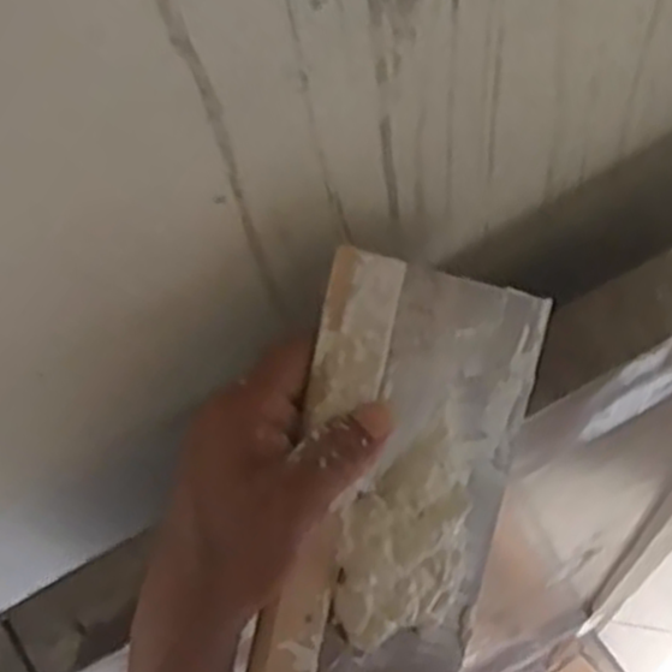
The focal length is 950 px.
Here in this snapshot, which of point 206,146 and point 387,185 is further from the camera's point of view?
point 387,185

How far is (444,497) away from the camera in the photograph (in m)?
0.432

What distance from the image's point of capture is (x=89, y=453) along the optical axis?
18.97 inches

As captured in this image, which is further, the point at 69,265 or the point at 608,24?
the point at 608,24

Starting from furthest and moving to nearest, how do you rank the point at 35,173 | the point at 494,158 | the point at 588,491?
the point at 588,491, the point at 494,158, the point at 35,173

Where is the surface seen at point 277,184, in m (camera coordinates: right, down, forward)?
(-0.022, -0.060, 0.396)

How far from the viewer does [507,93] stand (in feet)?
1.417

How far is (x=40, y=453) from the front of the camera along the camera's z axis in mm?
465

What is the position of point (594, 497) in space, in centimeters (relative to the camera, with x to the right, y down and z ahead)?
(42.5, 26.4, 150.6)

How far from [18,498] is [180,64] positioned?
0.252 m

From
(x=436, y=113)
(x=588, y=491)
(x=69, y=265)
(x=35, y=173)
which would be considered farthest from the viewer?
(x=588, y=491)

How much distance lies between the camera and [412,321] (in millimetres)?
426

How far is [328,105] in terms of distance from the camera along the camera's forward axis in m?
0.374

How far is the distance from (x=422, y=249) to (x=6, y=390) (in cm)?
20.7

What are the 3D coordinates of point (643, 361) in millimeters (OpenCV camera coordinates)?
(163, 13, 486)

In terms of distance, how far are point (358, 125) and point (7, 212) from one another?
13.9 cm

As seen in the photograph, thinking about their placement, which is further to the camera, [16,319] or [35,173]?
[16,319]

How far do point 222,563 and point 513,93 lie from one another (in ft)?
0.798

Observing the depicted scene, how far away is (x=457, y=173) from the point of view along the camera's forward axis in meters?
0.461

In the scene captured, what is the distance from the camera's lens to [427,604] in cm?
43.4

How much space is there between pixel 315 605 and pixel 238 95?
0.215 m

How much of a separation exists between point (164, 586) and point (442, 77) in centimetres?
23.5

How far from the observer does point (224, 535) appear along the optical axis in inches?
14.77
